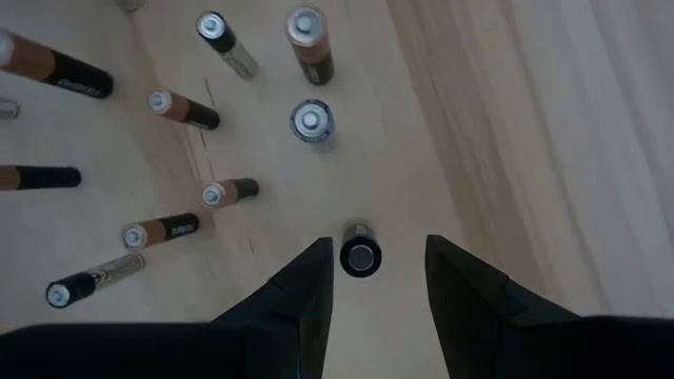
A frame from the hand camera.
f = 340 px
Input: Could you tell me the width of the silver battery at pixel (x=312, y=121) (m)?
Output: 0.014 m
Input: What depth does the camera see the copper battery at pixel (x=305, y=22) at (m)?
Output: 0.108 m
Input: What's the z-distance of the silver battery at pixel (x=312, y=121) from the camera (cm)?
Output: 11.0 cm
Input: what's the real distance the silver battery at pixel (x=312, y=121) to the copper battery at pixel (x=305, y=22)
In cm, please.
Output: 3.1 cm
